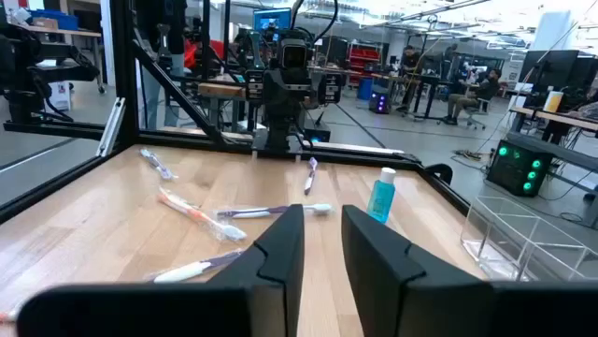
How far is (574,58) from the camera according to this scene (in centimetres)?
297.9

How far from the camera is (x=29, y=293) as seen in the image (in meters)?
0.292

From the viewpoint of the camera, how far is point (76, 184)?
1.672 ft

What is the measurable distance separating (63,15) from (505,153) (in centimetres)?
610.9

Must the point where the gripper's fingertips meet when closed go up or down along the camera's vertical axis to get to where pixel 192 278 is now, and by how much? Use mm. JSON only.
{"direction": "down", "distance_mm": 105}

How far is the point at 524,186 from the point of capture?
3161 mm

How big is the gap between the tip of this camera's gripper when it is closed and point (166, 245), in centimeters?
33.7

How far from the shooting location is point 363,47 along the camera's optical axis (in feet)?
18.734

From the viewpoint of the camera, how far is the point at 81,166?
56.4 cm

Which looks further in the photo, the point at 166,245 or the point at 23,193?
the point at 23,193

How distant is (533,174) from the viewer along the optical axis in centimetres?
311.1

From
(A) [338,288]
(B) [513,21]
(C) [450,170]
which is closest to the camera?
(A) [338,288]

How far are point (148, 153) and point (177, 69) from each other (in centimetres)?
160.4

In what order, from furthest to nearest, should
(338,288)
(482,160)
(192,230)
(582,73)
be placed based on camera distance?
(482,160) > (582,73) > (192,230) > (338,288)

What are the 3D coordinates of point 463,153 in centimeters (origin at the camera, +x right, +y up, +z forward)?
(234.3, 18.0, 425.4)

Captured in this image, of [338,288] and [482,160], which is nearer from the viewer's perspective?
[338,288]

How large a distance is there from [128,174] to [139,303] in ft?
2.010

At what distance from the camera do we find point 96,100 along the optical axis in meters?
4.934

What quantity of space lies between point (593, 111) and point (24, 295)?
12.890ft

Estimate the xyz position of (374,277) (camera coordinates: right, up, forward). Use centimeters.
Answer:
(1.9, -2.8, 7.6)

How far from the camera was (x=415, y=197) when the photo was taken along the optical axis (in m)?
0.627

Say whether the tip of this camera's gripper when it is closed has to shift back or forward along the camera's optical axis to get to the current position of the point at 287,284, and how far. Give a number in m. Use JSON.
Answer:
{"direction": "back", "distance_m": 0.051}

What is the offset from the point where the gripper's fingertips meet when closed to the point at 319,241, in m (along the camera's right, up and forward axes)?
(0.020, -0.089, 0.325)

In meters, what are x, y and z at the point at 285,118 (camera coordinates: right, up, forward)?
(-0.029, 0.117, 0.735)

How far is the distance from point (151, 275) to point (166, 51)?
1.979m

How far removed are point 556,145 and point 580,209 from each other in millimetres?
687

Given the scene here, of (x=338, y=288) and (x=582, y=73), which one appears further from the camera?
(x=582, y=73)
